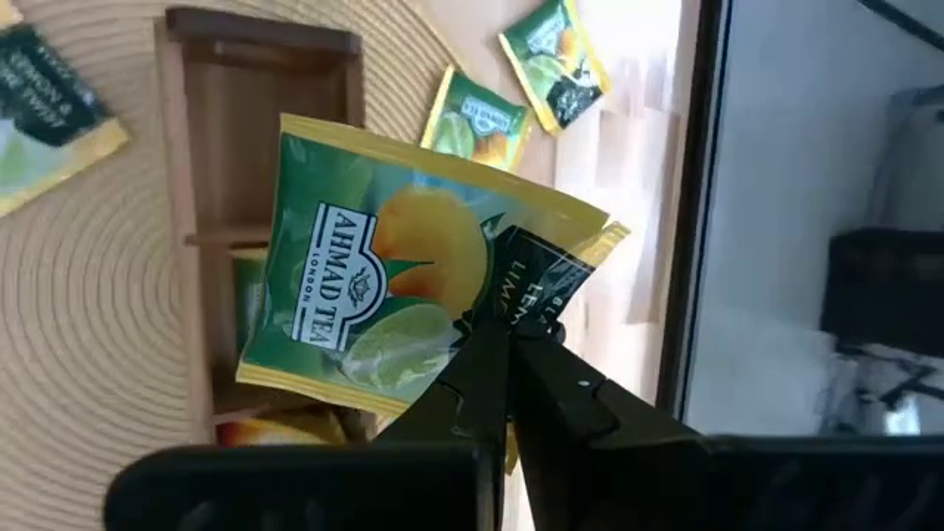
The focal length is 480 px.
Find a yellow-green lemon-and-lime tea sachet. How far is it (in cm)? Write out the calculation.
Location: (424, 244)
Edge pixels: (269, 248), (555, 315)
Span in the image = sqrt((555 - 269)**2 + (315 - 248)**2) = 294 px
Real span ~ 6.1 cm
Depth = focal length * real span / span in the image = 480 * 6.1 / 294 = 10.0 cm
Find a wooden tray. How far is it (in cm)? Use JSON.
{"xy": [251, 68], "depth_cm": 22.1}
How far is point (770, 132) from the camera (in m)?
1.904
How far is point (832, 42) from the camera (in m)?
2.029
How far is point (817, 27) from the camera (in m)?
1.960
